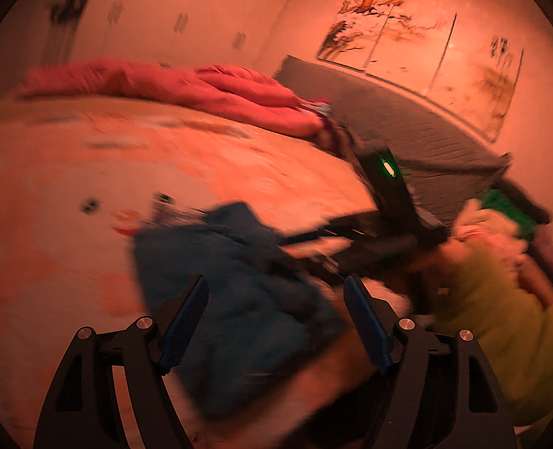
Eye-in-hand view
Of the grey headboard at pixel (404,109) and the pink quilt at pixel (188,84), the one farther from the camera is the grey headboard.
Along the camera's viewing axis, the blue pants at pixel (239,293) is 20.5 cm out.
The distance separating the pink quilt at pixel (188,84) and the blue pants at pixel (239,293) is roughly 104.5 cm.
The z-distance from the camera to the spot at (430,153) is 111.7 cm.
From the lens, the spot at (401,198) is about 15.8 cm away.
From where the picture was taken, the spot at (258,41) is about 227.5 cm away.
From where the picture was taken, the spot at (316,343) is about 20.5 cm away.
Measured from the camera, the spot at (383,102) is 131.7 cm away.
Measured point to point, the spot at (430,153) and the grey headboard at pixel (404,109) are 36.4 cm apart.
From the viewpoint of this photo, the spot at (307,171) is 66.6 cm away.
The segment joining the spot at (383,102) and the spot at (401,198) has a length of 158.9 cm.
